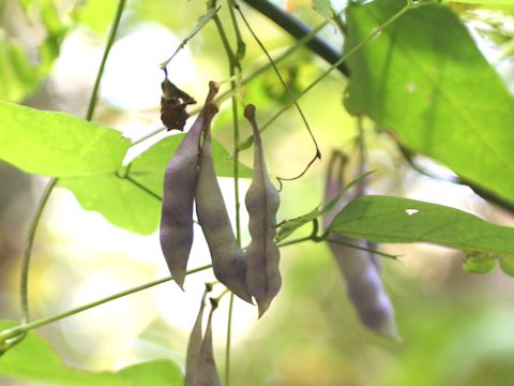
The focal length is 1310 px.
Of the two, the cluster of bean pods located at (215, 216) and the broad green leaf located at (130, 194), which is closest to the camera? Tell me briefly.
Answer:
That's the cluster of bean pods.
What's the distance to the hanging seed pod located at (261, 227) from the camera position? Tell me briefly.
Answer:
26 centimetres, roughly.
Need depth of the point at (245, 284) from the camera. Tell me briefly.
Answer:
Estimated at 26 centimetres.
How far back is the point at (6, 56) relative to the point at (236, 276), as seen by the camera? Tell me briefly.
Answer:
Depth difference is 16 centimetres.
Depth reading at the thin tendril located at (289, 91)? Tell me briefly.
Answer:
The depth is 28 centimetres.
